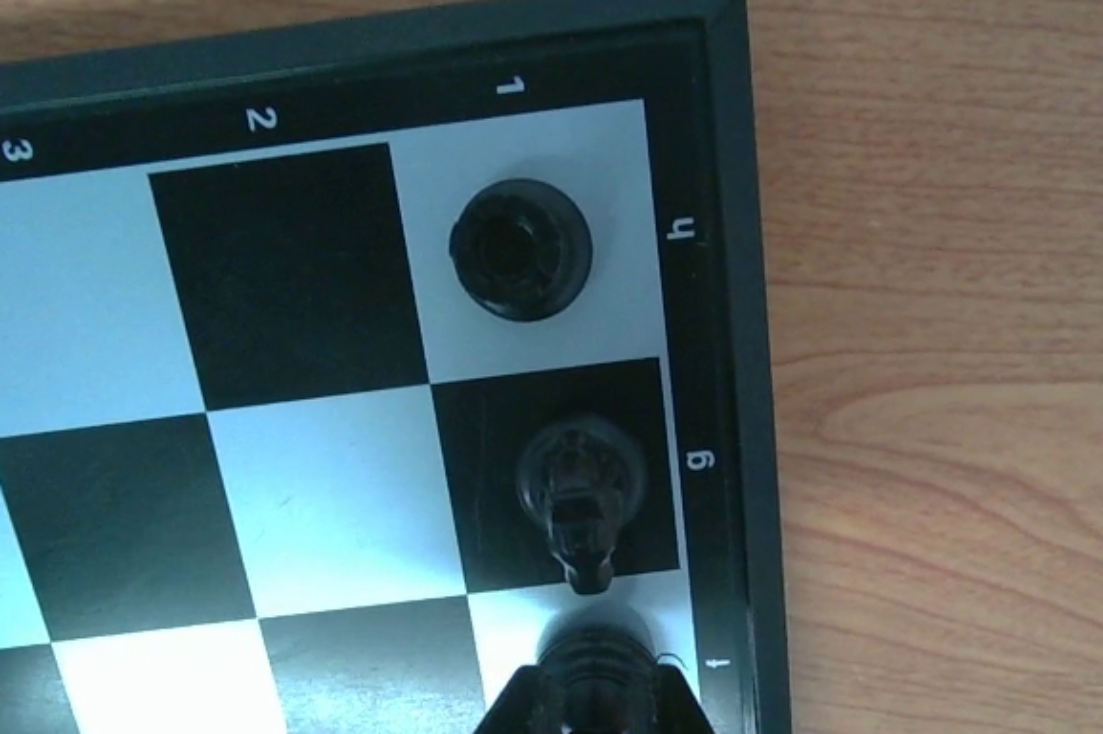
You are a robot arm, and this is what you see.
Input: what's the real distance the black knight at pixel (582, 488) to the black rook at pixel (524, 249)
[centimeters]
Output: 3.0 centimeters
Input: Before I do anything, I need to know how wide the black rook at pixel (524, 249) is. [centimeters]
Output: 1.7 centimeters
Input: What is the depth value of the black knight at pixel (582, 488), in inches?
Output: 3.3 inches
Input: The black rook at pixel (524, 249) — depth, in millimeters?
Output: 91 millimeters
